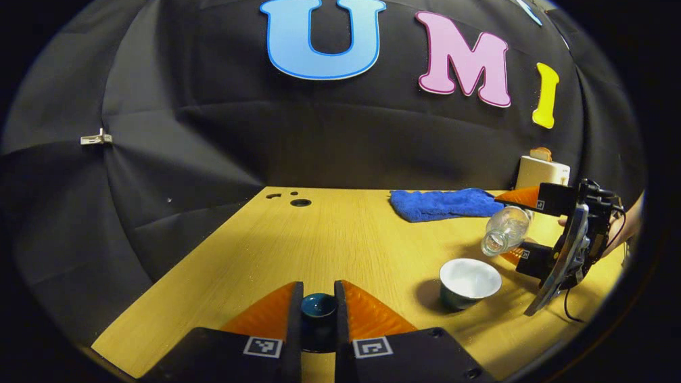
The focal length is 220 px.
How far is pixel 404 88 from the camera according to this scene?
1.625 feet

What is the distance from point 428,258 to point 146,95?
0.826 metres

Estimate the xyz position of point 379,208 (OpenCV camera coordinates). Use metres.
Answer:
(0.100, 0.050, 0.543)

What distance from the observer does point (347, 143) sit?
573 mm

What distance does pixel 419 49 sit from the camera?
0.437m

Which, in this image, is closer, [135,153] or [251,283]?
[251,283]

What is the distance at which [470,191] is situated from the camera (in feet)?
1.947

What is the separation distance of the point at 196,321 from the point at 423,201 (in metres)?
0.529

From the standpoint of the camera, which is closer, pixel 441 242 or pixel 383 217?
pixel 441 242

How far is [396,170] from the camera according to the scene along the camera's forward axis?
619mm

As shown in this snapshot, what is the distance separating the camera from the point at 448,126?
1.796 feet

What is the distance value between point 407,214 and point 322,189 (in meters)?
0.300

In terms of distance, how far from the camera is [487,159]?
1.974ft

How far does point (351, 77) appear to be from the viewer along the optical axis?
478 millimetres

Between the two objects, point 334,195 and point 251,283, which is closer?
point 251,283

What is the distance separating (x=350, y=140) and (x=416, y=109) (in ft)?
0.689

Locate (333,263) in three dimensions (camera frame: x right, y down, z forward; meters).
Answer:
(-0.009, 0.125, 0.315)

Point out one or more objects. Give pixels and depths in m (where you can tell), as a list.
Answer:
- dark teal teacup lid (318, 308)
- clear water bottle (506, 229)
- blue cloth (442, 203): 0.515 m
- wooden table (314, 235): 0.403 m
- open teacup (469, 282): 0.221 m
